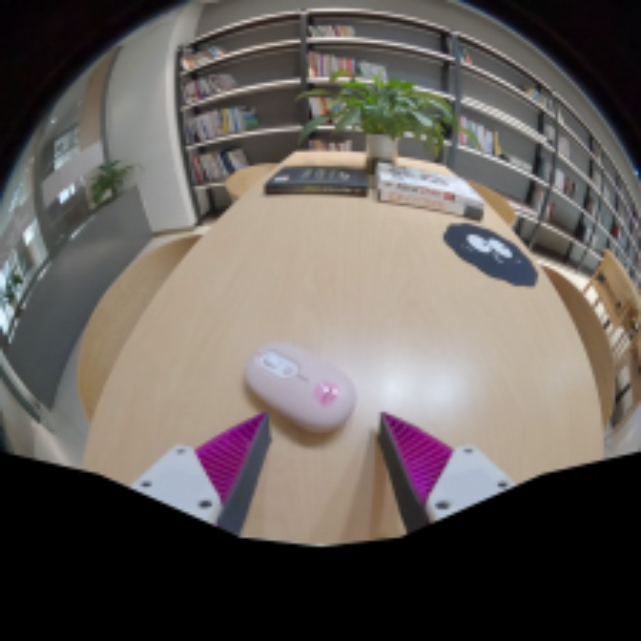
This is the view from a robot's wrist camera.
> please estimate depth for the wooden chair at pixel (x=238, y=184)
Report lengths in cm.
About 79.1 cm from the camera.
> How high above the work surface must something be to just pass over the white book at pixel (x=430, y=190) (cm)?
Its top is 5.4 cm up.
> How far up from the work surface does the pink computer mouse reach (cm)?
Its top is 3.4 cm up.
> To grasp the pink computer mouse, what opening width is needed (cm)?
About 5.5 cm across.
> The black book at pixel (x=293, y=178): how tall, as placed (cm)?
It stands 3.1 cm high.
